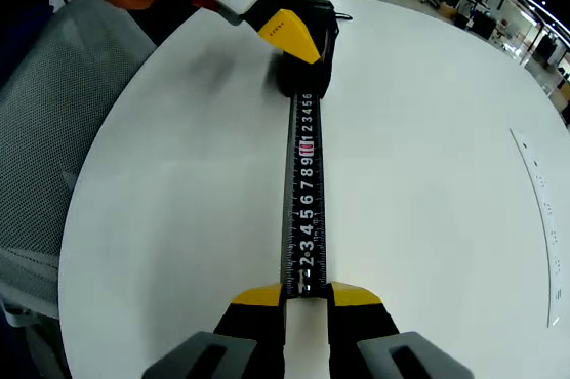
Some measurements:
Input: How wide does the tape measure at (306,268) measure in cm? Answer in JSON.
Output: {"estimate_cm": 2.4}
